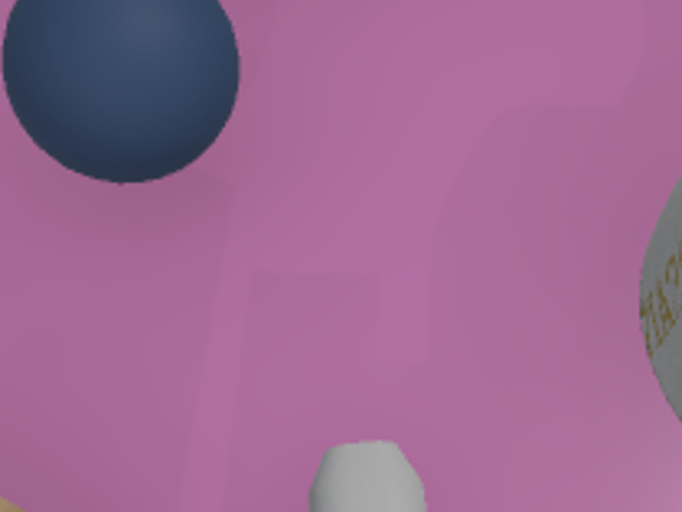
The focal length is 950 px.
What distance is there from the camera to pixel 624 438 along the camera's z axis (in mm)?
148

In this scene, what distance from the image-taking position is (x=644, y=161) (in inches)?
6.79

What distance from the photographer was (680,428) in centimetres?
14.9

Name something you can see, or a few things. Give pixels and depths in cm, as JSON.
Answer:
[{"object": "ball", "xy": [119, 63], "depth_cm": 14.3}]

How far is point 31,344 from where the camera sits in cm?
16.0

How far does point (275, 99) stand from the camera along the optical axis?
18.3 centimetres

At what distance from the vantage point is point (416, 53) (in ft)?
0.612

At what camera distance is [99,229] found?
17.1cm

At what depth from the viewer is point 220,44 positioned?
0.504 feet
